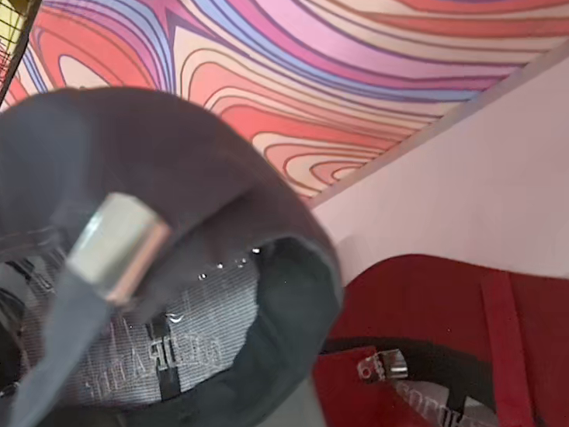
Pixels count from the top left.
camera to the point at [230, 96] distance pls Approx. 61.9 cm.
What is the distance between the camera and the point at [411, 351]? Approx. 39.5 cm.
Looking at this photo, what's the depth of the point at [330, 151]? Approx. 66.4 cm.
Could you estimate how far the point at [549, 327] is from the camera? Approx. 36.6 cm.
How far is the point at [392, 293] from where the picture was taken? Approx. 42.8 cm.
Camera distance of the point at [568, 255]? Approx. 40.2 cm.
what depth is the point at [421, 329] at Approx. 40.7 cm.
